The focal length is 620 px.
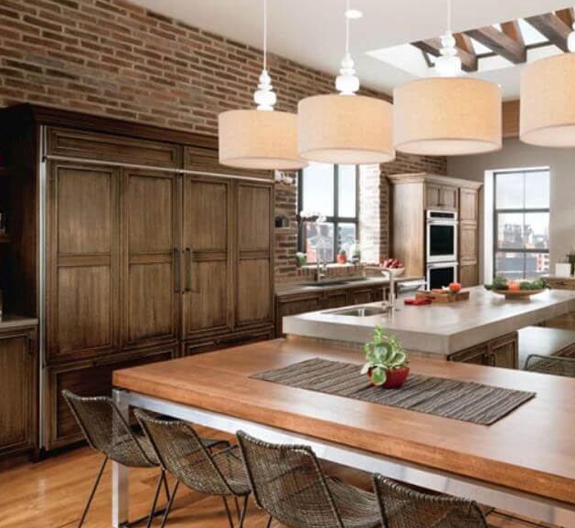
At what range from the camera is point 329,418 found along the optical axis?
215 centimetres

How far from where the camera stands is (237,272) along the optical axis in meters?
5.09

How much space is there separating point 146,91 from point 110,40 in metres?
0.49

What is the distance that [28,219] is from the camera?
3.84m

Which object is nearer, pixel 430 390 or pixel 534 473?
pixel 534 473

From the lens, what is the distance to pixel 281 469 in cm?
203

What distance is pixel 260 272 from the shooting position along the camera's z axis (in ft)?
17.5

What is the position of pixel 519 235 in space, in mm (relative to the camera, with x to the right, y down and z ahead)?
(3495, -435, 9192)

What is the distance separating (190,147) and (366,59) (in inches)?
109

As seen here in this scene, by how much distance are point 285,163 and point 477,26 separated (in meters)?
3.31

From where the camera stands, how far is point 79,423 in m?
2.71

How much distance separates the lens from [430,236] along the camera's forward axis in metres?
7.94

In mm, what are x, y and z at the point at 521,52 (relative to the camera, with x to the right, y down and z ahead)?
(2604, -2355, 6727)

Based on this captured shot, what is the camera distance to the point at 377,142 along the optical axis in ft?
8.43

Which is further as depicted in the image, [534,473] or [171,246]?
[171,246]

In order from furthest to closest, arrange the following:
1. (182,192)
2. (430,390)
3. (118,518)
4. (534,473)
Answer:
(182,192)
(118,518)
(430,390)
(534,473)

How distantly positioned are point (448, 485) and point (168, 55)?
4.42 m

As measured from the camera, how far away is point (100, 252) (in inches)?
162

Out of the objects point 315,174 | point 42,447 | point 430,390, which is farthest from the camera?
point 315,174

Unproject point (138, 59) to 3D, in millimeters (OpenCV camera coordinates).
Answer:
(-1210, -1660, 4969)

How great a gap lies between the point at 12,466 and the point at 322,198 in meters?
4.67

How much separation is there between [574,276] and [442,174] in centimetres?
259

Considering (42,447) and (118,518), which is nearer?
(118,518)
